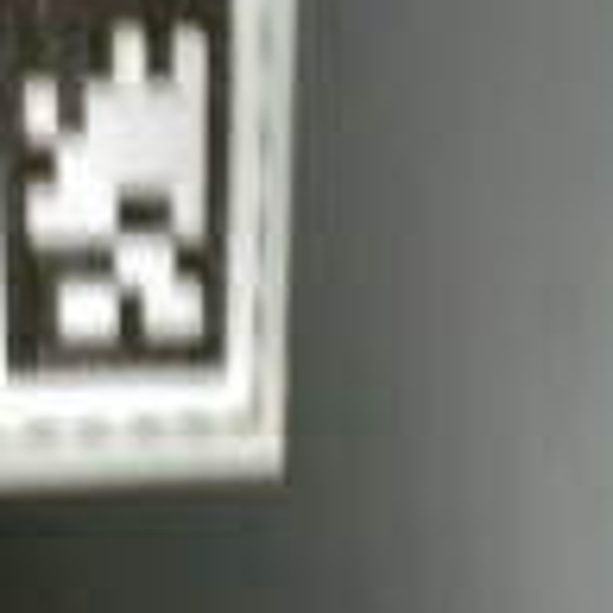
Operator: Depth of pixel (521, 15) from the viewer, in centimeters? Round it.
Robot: Approximately 12 cm
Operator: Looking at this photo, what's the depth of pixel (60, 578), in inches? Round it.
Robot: Approximately 5 in
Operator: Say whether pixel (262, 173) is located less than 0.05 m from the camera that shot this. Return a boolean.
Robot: False
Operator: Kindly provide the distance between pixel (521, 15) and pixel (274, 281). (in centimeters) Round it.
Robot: Approximately 5 cm
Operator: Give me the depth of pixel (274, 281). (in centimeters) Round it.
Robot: Approximately 9 cm
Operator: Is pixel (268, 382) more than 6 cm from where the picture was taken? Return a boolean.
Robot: True
